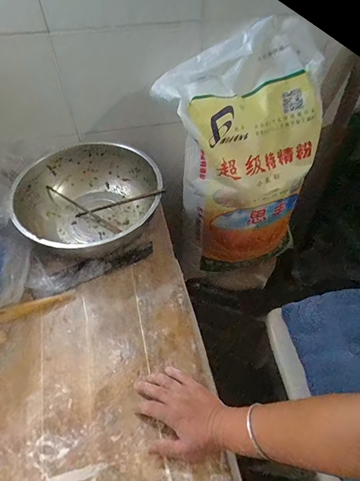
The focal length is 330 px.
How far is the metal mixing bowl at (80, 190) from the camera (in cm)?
72.7
